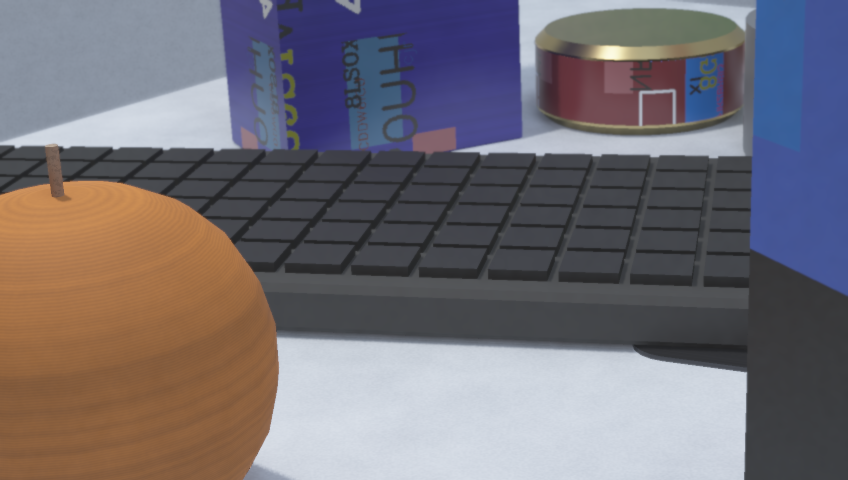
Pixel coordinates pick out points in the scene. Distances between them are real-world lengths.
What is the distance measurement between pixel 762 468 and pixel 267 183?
0.949ft

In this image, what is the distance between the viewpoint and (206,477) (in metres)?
0.29

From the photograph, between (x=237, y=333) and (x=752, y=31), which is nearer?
(x=237, y=333)

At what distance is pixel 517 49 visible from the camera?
1.925ft

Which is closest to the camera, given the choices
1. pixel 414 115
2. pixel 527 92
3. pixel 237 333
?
pixel 237 333

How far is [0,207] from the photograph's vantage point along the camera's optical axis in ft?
0.98

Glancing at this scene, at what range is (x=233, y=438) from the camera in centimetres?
29.4

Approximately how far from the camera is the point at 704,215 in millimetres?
454

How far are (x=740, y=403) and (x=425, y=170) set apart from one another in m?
0.16

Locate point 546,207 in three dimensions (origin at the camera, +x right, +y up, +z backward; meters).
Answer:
(0.037, 0.010, -0.459)

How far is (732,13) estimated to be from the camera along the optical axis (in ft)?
2.66

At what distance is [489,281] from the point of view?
16.18 inches

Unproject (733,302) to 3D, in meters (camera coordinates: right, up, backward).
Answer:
(0.079, -0.016, -0.391)

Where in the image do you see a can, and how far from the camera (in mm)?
(640, 71), 583 mm

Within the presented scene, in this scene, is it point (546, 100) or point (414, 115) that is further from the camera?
point (546, 100)

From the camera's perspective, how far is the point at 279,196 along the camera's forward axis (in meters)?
0.49

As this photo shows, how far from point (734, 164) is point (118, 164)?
0.678 feet

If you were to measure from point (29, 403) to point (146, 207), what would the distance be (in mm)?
47
